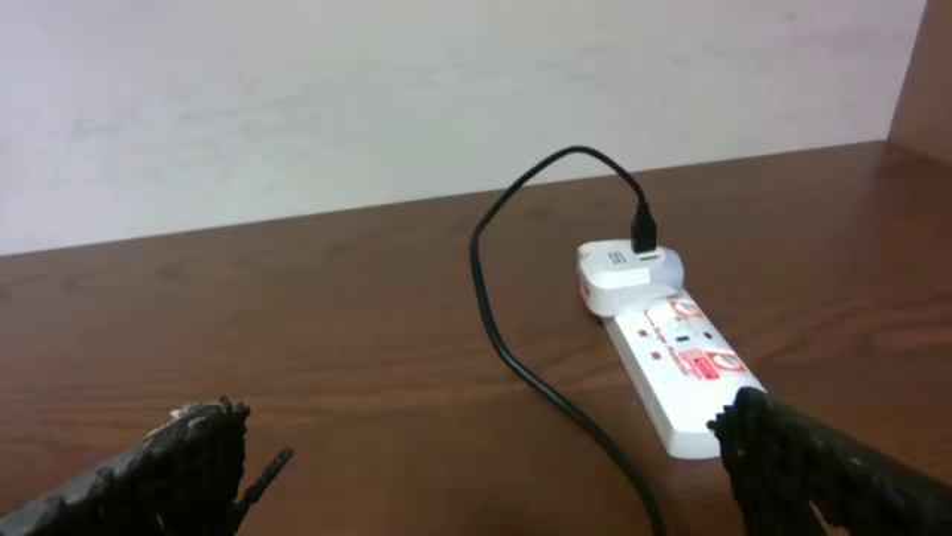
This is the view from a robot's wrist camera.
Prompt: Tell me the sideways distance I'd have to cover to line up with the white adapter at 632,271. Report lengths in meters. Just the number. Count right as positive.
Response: 0.110

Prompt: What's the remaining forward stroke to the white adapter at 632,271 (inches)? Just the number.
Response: 9.1

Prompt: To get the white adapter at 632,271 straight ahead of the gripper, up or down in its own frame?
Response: down

